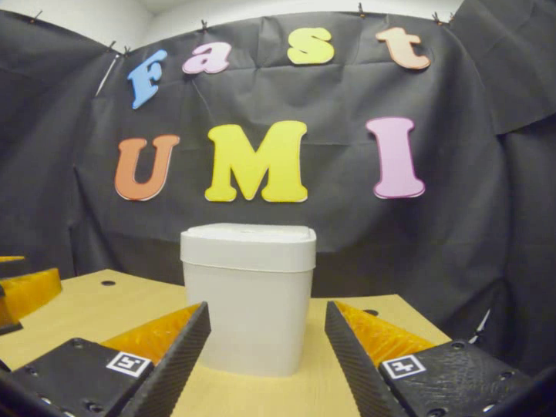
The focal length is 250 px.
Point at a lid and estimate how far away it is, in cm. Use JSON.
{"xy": [247, 243], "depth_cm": 32.1}
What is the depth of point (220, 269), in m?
0.32
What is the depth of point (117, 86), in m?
0.97
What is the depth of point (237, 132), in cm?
83.0
